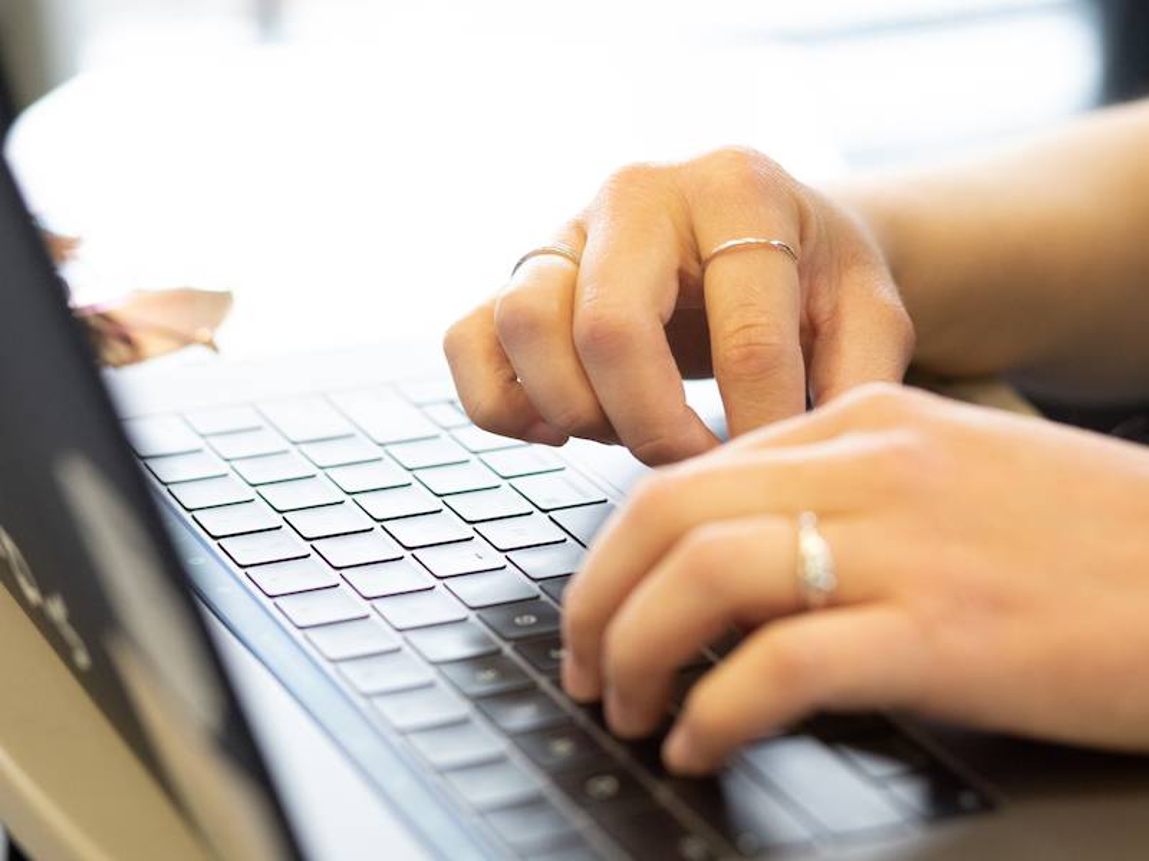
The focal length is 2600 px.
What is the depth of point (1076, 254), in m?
0.680
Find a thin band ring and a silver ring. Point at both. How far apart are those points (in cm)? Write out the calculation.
Thin band ring: pixel (815, 564), depth ≈ 45.4 cm
Silver ring: pixel (750, 244), depth ≈ 56.0 cm
Gap in the image plane ≈ 6.4 cm
Depth gap = 56.0 - 45.4 = 10.6 cm
Distance = √(gap in the image plane² + depth gap²) = √(6.4² + 10.6²) = 12.4 cm
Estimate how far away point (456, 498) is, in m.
0.571
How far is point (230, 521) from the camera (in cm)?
55.9
